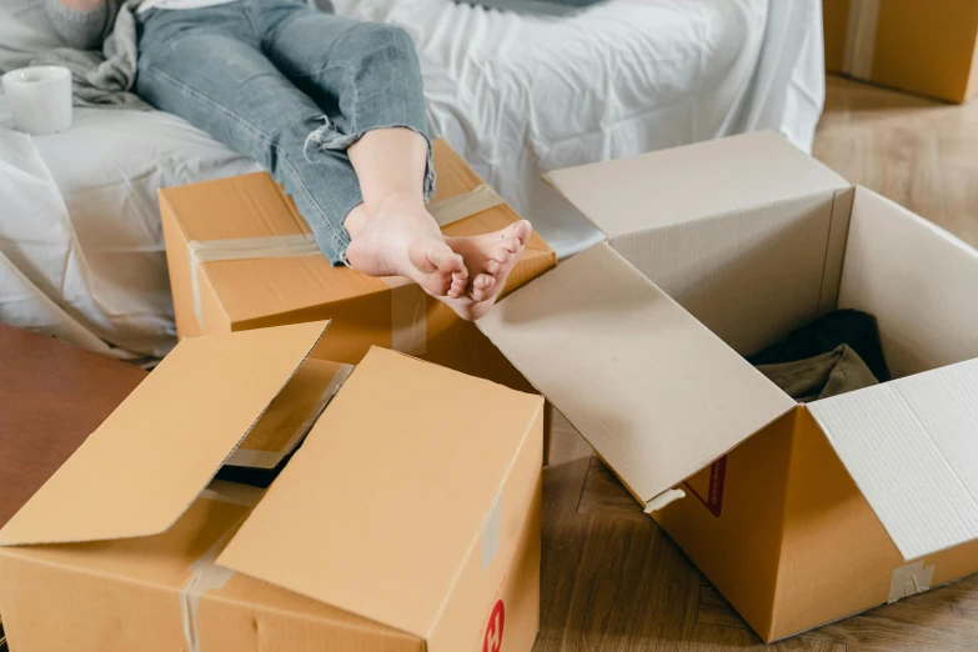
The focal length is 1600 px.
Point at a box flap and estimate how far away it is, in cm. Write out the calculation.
Pixel: (387, 492)
Edges: (292, 590), (495, 385)
Size in the image = sqrt((495 - 292)^2 + (590 - 385)^2) = 289 px
Physical size: about 30.9 cm
Depth = focal length * physical size / size in the image = 1600 * 30.9 / 289 = 171.1 cm
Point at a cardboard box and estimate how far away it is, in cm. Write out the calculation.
Pixel: (325, 287)
Edges: (167, 250), (553, 265)
Size in the image = sqrt((553 - 167)^2 + (265 - 250)^2) = 386 px
Physical size: about 51.9 cm
Depth = focal length * physical size / size in the image = 1600 * 51.9 / 386 = 215.1 cm
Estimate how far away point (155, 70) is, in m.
2.512
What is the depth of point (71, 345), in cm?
234.8
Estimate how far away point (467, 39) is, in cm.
276.0
